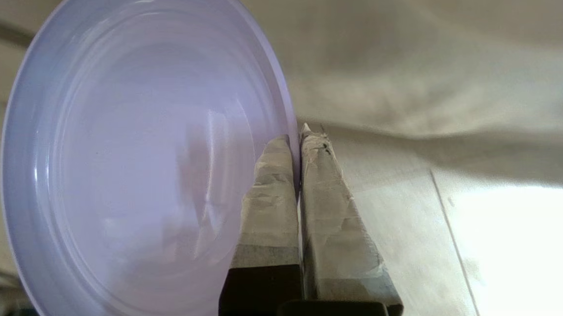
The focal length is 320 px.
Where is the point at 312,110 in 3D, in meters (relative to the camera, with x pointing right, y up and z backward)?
(0.035, 0.054, -0.362)

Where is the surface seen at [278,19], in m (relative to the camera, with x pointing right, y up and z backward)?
(-0.002, 0.108, -0.246)

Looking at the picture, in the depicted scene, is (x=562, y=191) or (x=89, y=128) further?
(x=562, y=191)

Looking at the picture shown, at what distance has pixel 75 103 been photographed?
19.0 centimetres

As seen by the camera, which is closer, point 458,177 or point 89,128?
point 89,128

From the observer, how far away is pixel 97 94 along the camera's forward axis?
0.610ft

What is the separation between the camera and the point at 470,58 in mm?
192

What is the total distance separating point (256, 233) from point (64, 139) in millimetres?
173

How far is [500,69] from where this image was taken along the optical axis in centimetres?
18.9

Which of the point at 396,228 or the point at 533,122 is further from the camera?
the point at 396,228

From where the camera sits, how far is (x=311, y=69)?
254mm

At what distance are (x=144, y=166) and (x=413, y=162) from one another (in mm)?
558

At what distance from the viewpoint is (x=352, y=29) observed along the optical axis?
0.224m

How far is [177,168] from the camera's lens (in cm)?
17.5

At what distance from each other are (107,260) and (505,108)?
281 mm

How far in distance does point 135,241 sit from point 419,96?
216 mm

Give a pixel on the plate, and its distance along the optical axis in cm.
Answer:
(141, 153), 18.1 cm

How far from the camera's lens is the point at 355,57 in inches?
9.02
